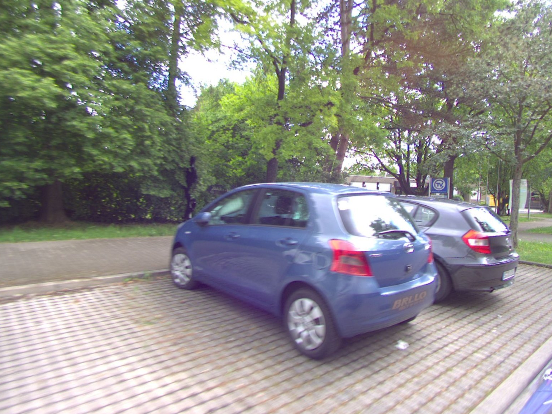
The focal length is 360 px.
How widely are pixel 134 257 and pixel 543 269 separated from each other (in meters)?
8.19

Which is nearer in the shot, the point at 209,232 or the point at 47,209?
the point at 209,232

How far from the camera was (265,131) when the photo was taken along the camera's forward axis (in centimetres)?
1162

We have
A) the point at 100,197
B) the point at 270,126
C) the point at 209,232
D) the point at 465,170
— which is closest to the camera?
the point at 209,232

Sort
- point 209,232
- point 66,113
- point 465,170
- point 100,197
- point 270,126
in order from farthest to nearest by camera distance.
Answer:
point 465,170 → point 100,197 → point 270,126 → point 66,113 → point 209,232

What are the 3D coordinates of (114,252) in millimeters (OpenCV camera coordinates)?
(-3031, 812, 6656)

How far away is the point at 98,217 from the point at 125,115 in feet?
21.6

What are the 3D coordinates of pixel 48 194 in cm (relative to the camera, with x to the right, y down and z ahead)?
(-725, -39, 1126)

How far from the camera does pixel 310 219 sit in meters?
3.29

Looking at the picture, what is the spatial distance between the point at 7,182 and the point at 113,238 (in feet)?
7.97

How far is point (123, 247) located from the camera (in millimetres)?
7156

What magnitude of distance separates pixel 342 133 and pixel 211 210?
14039 millimetres

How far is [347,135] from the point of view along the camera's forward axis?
17.5m

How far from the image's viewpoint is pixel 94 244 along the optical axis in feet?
23.9

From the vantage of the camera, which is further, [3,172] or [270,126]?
[270,126]

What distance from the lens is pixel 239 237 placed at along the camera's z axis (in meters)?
3.87

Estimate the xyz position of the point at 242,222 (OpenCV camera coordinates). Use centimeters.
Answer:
(-38, 17, 403)

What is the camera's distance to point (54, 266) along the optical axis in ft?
17.8

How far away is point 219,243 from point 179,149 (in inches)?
314

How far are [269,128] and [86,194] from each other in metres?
7.52

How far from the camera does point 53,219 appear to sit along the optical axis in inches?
445

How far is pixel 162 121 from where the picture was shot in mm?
9632
